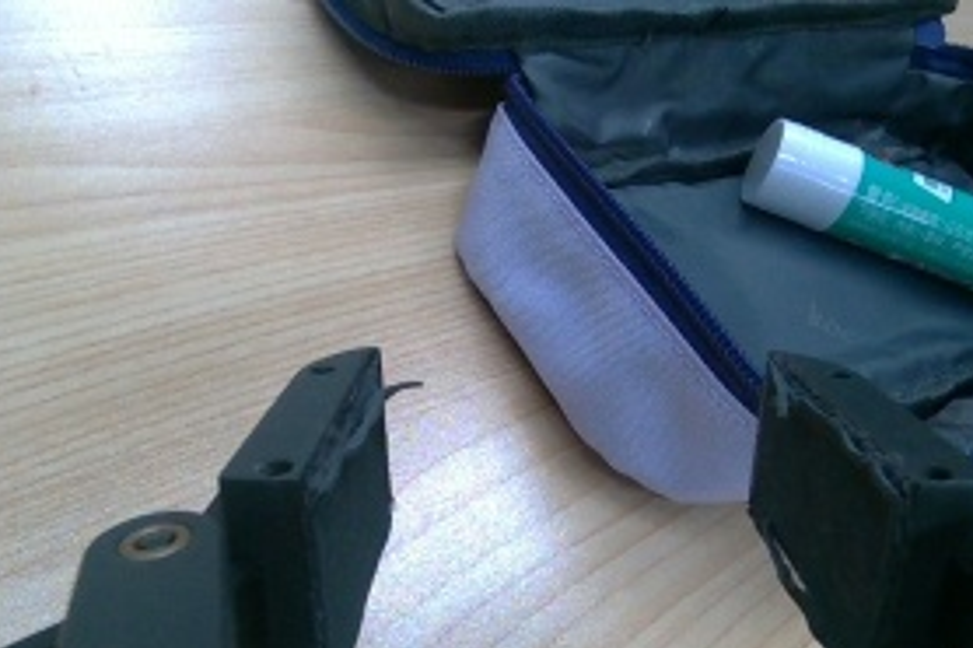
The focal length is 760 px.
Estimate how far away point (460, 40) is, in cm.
19.3
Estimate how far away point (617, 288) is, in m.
0.155
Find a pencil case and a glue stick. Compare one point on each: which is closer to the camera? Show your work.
Pencil case: at (652, 285), depth ~ 15.0 cm
Glue stick: at (817, 183), depth ~ 21.3 cm
Compare the depths: 15.0 < 21.3
Closer to the camera: pencil case
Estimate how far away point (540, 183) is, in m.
0.168
